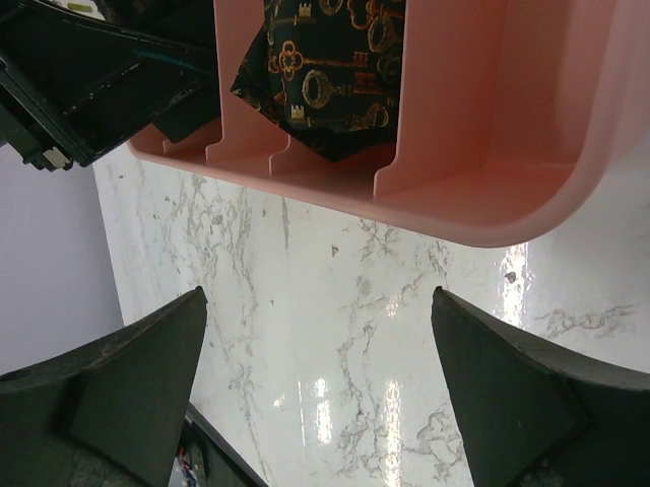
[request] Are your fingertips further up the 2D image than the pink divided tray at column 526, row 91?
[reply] Nope
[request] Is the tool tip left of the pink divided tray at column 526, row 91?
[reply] Yep
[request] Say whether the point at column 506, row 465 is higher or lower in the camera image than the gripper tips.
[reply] Lower
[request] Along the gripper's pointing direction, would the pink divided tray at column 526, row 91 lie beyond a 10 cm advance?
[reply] Nope
